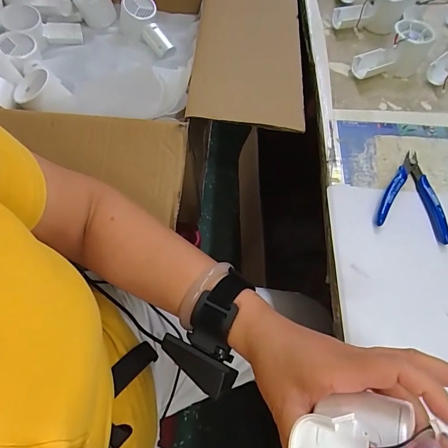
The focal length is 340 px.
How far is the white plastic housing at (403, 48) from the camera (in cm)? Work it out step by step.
Edge pixels: (359, 79), (427, 24)
Actual size: about 12.7 cm
Size in pixels = sqrt((427 - 359)^2 + (79 - 24)^2) = 87 px
Depth = focal length * actual size / size in pixels = 340 * 12.7 / 87 = 49.6 cm
